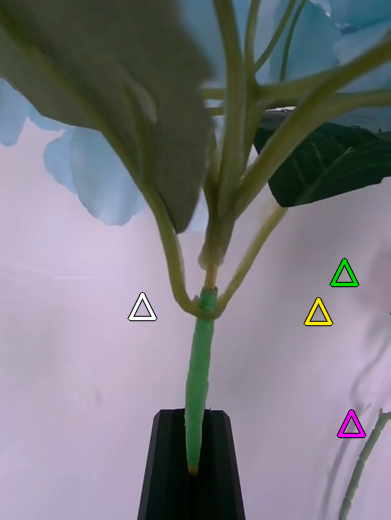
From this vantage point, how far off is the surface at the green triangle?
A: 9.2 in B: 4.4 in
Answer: A: 9.2 in
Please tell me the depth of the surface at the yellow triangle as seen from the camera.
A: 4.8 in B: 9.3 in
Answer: B: 9.3 in
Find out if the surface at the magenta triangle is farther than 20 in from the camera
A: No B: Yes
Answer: A: No
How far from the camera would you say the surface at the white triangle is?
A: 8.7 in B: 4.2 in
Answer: A: 8.7 in
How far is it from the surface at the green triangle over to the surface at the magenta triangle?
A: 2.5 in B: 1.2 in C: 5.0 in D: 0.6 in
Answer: C: 5.0 in
